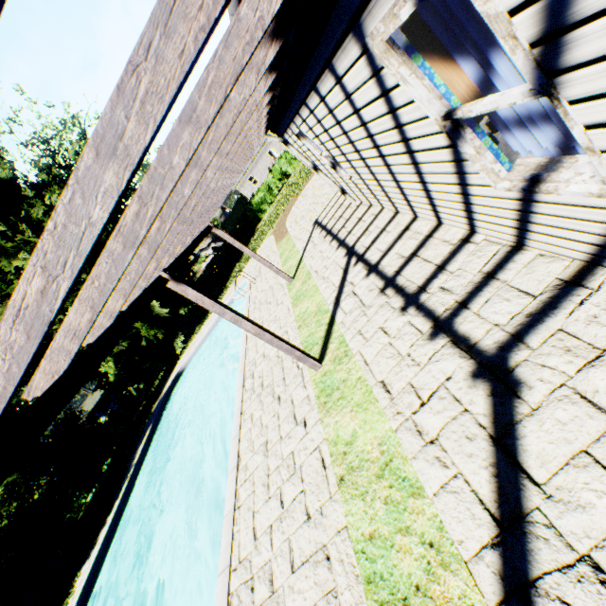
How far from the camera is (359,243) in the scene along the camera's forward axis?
699 centimetres

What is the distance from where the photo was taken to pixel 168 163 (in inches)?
72.1

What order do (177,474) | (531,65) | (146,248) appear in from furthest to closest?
(177,474) > (146,248) > (531,65)

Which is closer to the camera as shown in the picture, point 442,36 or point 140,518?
point 442,36

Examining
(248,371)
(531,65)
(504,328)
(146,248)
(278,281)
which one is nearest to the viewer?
(531,65)

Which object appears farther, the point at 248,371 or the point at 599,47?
the point at 248,371

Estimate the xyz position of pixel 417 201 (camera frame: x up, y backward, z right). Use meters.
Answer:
(1.54, -4.59, 1.73)

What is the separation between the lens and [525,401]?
8.05ft

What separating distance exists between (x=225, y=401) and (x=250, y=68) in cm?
1589

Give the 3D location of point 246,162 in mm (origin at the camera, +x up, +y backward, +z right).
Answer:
(3529, -7605, -1414)

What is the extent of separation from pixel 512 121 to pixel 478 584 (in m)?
3.37

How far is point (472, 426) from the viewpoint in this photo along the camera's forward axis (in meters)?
2.70

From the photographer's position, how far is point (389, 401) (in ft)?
12.0

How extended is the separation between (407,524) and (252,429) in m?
4.19

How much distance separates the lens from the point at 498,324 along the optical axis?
3.03 metres

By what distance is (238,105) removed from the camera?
7.98 ft

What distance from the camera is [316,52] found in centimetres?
269

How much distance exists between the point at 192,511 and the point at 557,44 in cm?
1603

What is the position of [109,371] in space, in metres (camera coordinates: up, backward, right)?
(-4.81, -21.23, -13.57)

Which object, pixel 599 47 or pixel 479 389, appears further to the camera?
pixel 479 389

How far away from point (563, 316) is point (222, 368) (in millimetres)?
19055

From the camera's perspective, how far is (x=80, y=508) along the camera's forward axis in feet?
69.1

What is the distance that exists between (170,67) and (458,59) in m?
2.11
